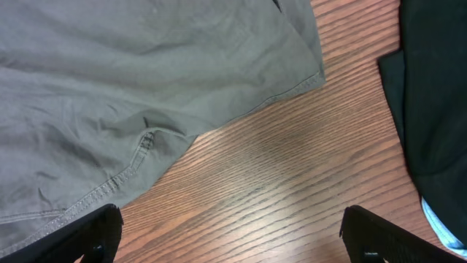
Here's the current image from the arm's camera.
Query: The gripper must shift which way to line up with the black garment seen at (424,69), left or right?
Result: right
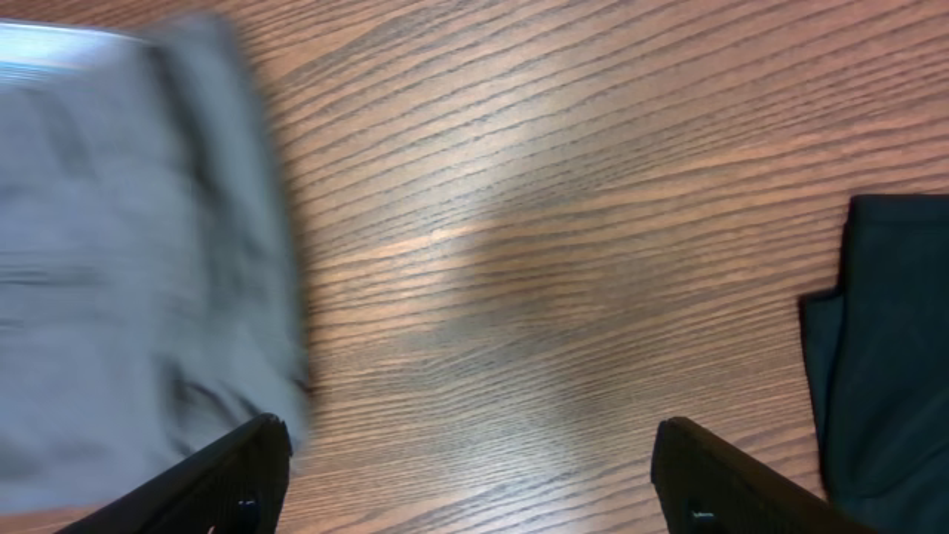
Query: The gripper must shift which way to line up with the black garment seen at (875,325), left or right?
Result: right
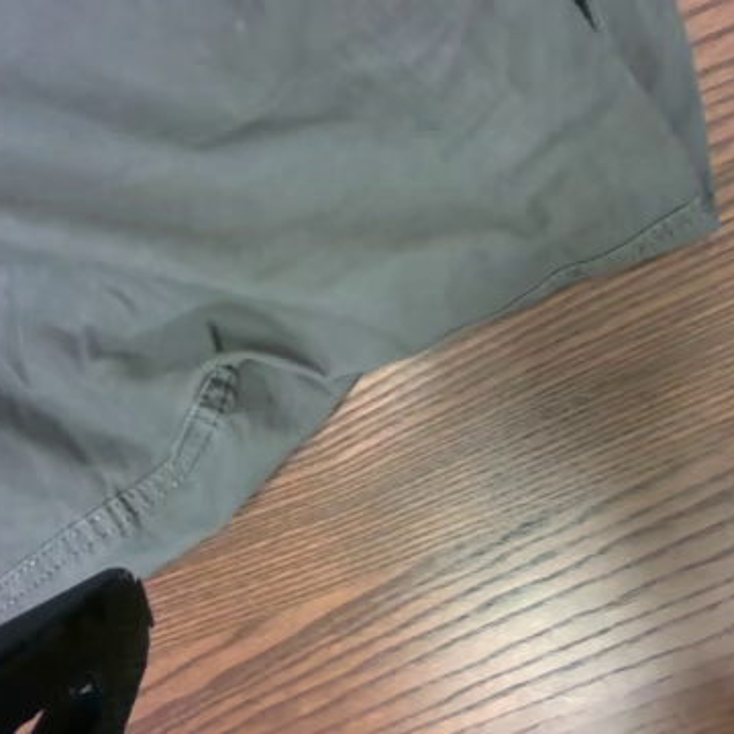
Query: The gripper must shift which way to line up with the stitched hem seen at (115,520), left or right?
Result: left
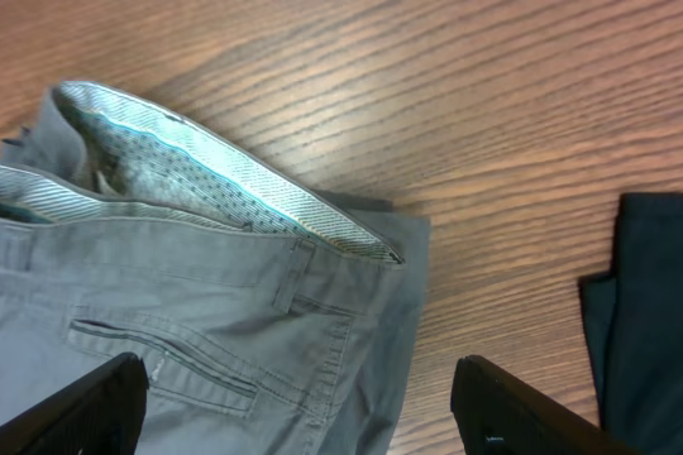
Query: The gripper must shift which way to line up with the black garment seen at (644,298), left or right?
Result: right
